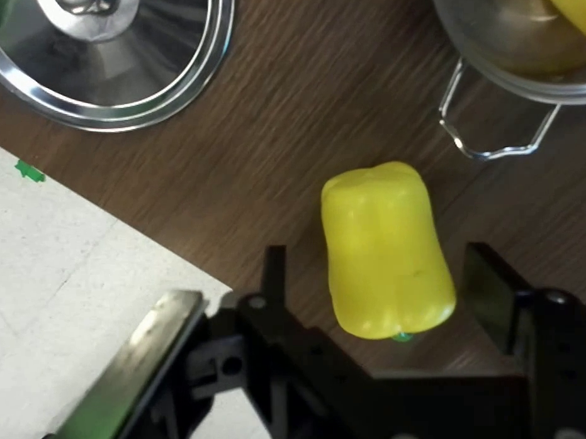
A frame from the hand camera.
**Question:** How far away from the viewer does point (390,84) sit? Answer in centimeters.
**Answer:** 17.6cm

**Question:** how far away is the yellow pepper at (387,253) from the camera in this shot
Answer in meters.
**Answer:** 0.167m

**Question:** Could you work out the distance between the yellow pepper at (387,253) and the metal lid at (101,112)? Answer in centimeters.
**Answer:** 12.0cm

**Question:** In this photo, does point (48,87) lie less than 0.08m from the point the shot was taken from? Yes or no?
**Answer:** no

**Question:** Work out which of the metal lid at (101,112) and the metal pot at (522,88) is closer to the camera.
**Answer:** the metal pot

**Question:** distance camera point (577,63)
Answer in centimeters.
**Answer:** 15.8cm

